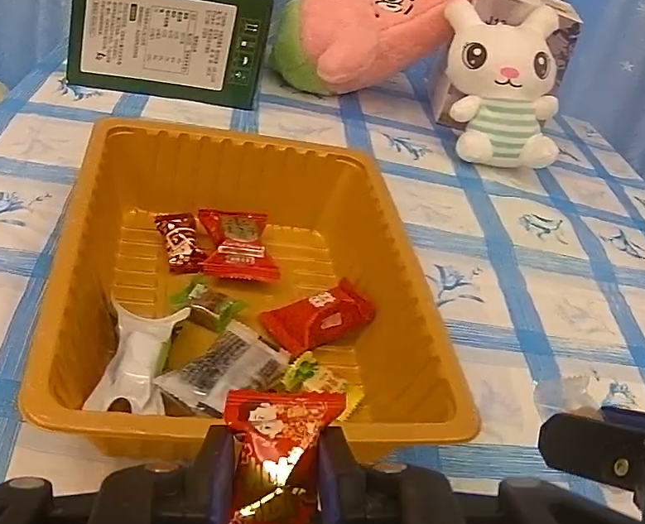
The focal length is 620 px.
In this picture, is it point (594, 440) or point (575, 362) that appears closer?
point (594, 440)

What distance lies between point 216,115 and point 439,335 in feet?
1.233

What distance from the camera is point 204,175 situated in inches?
18.10

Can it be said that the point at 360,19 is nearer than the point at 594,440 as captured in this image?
No

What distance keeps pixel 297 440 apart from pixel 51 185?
389mm

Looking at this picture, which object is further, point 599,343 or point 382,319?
point 599,343

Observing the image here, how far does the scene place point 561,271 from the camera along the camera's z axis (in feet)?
1.802

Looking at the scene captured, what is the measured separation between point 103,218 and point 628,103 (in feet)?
2.856

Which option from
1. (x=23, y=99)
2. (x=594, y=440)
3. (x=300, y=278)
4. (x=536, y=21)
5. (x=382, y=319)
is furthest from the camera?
(x=536, y=21)

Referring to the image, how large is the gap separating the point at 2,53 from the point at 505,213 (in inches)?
39.78

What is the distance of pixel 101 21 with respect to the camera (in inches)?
22.22

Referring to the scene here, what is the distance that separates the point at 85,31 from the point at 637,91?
82.7 centimetres

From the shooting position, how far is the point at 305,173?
1.558ft

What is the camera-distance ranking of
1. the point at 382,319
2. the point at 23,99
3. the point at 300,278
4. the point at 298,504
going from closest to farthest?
1. the point at 298,504
2. the point at 382,319
3. the point at 300,278
4. the point at 23,99

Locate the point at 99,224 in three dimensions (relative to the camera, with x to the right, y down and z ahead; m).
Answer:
(-0.140, -0.025, 0.374)

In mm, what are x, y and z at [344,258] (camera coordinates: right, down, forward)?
(16, -3, 459)

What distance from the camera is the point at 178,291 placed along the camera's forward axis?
0.403m

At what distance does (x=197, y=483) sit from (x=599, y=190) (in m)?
0.733

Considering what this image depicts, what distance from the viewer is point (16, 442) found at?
28.4cm

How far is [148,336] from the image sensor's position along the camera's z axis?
13.11 inches

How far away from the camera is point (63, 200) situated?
0.446 m

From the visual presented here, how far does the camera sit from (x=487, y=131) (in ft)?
2.123

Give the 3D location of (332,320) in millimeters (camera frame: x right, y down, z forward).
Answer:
(6, 37, 388)
